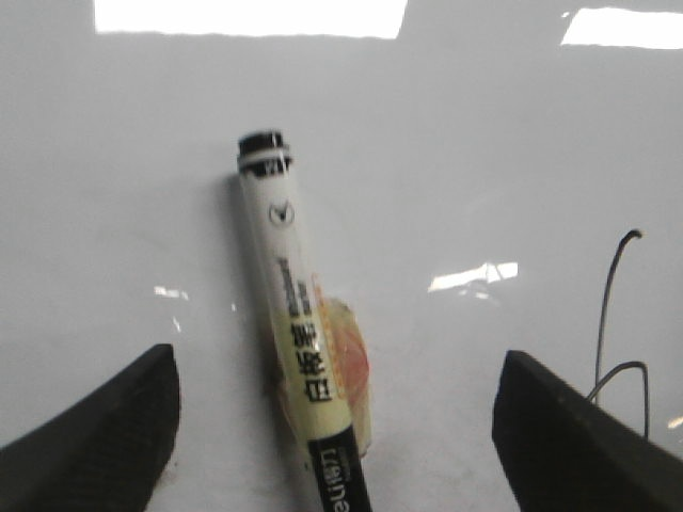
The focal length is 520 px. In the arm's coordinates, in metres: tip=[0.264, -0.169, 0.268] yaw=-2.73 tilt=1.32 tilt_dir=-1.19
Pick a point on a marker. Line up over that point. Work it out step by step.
Marker: at (314, 383)
Where the gripper would land: (314, 475)
Gap right in the image ~ -0.003 m
Gap up in the image ~ 0.015 m
Image right, in the arm's axes = (cos(yaw), sin(yaw)) = (cos(-2.73), sin(-2.73)) = (-0.916, -0.400)
Image up, in the arm's axes = (-sin(yaw), cos(yaw)) = (0.400, -0.916)
Move = gap right * image right + gap up * image up = -0.003 * (-0.916, -0.400) + 0.015 * (0.400, -0.916) = (0.009, -0.013) m
Goal = tip + move = (0.264, -0.169) + (0.009, -0.013) = (0.273, -0.182) m
Distance to move = sqrt(0.009**2 + (-0.013)**2) = 0.016 m
Lined up to begin with (within 0.02 m)? 0.016 < 0.02, so yes
